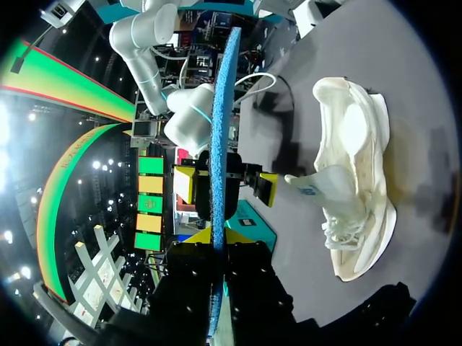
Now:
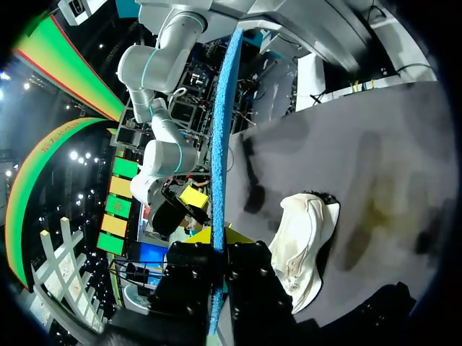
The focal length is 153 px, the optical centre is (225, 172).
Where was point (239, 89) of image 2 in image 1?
[246, 62]
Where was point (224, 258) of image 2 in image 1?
on the gripper
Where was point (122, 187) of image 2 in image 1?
[151, 184]
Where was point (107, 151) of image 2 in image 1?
[129, 154]
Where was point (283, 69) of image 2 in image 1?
[284, 33]
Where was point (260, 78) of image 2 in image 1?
[264, 47]
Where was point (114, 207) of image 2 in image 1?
[146, 205]
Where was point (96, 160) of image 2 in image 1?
[120, 164]
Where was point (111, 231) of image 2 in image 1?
[147, 229]
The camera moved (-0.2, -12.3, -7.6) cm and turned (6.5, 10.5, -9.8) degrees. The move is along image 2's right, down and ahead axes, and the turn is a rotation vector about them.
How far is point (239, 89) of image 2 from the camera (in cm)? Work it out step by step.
In image 1: (246, 62)
Lens distortion: too large to triangulate
Estimated depth ≈ 260.2 cm
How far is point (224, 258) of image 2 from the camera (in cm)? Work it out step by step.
In image 1: it moves with the camera, so can't triangulate
Estimated depth ≈ 8.3 cm
